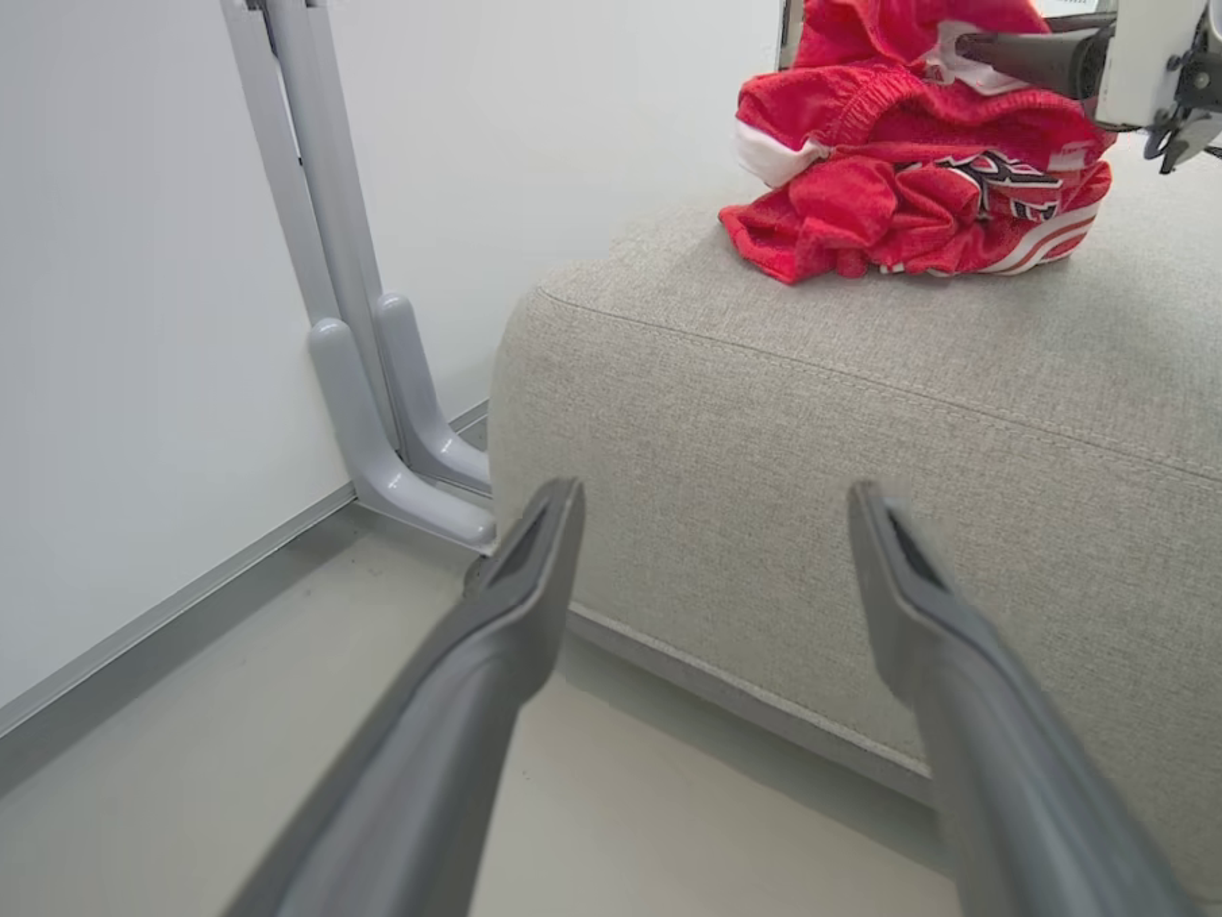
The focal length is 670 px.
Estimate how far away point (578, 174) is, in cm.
77.2
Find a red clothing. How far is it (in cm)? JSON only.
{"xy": [885, 215], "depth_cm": 32.8}
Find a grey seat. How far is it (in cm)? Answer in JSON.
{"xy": [979, 447], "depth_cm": 29.1}
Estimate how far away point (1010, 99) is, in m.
0.314
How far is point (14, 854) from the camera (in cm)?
38.6
